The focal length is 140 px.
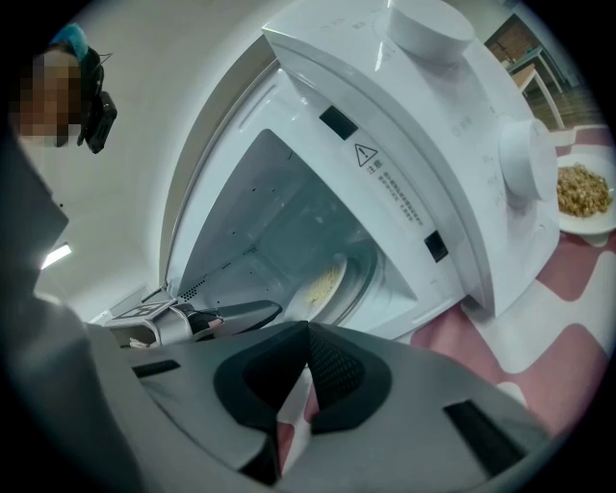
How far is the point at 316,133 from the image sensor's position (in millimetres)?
75

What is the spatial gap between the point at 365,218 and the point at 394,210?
0.02 meters

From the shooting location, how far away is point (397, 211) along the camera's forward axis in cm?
7.8

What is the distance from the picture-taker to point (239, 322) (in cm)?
12.6

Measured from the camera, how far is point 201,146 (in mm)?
87

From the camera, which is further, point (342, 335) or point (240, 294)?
point (240, 294)

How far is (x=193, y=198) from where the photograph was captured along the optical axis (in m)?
0.12

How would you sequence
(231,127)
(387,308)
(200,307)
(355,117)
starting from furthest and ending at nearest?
(200,307), (387,308), (231,127), (355,117)

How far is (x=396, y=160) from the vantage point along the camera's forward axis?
0.07 m

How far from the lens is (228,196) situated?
0.12m

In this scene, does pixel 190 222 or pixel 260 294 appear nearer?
pixel 190 222

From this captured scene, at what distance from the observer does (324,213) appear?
0.34m

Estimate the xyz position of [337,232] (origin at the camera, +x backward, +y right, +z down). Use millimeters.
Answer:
(-346, 73, -34)

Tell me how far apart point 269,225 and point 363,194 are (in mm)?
329

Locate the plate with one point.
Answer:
(325, 282)

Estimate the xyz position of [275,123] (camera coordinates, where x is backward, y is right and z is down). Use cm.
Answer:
(-7.8, -2.1, -8.1)

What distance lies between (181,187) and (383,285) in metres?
0.22
